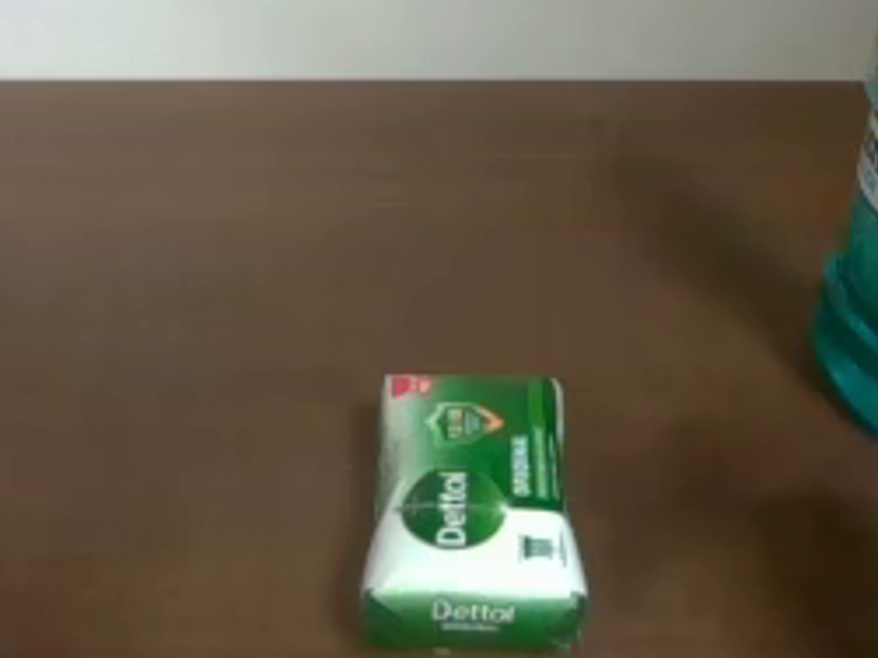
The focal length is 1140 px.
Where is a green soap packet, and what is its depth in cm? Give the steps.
Pixel: (470, 582)
Endpoints: (375, 509), (564, 515)
Span in pixels = √((564 − 375)² + (515 − 509)²) = 189 px
Real span ≈ 5.0 cm
Distance = focal length × real span / span in pixels = 1140 × 5.0 / 189 = 30.2 cm
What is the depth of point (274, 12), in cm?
60.6
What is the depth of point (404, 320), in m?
0.428
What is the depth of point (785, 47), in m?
0.641
